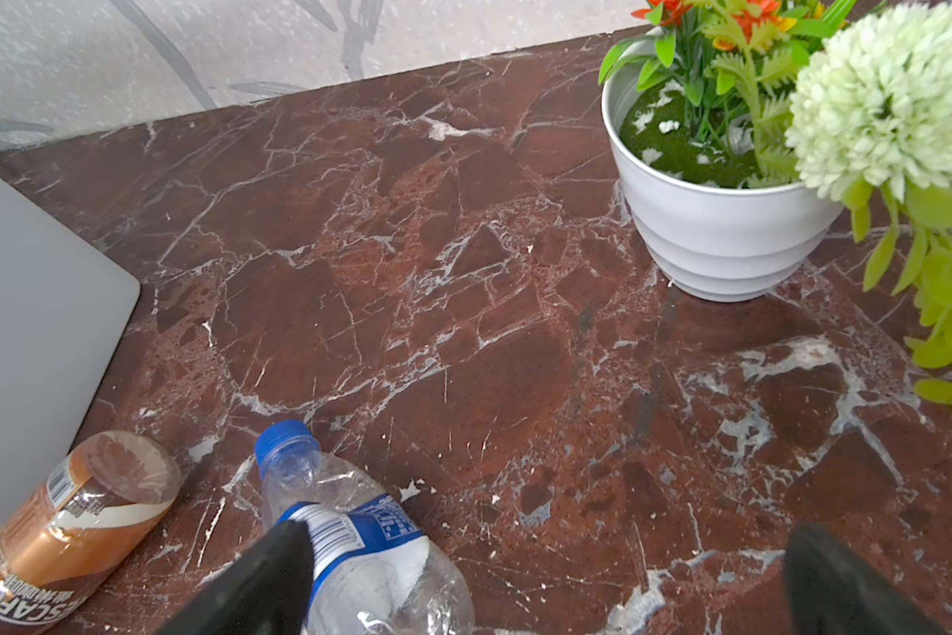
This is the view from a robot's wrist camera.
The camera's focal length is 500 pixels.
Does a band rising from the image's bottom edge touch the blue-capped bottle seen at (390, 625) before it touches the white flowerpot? yes
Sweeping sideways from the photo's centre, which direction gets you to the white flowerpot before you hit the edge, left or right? right
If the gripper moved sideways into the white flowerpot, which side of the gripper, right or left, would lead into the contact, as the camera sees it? right
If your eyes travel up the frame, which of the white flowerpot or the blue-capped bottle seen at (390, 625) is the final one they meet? the white flowerpot
